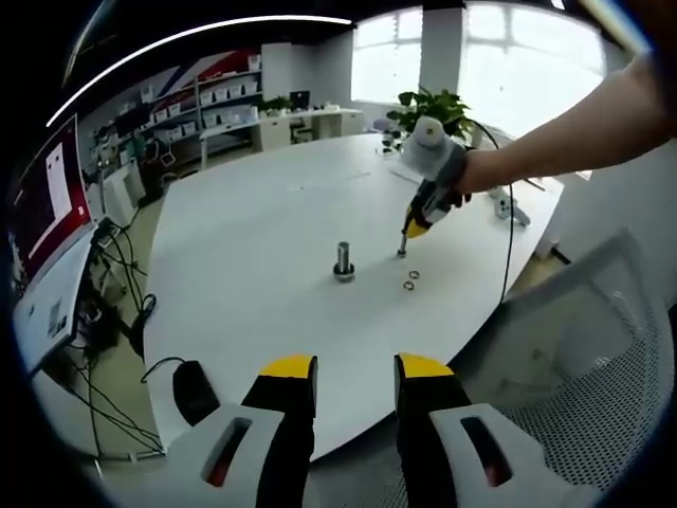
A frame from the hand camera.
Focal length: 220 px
Tell me how far into the scene the point at (516, 195) sits, measured from the camera.
=> 74.6 cm
Please tell me the depth of the point at (241, 276) as seen from the camera.
=> 38.4 cm
What's the depth of the point at (538, 196) in this frame?
=> 79.6 cm
how far is the point at (241, 276) from the point at (315, 290) in real life
=> 14.8 cm
Depth-wise, the point at (266, 92) or the point at (323, 435): which comes first?
=> the point at (323, 435)
quick q: the point at (315, 290) farther from cam than the point at (428, 74)? (Y/N)
=> N
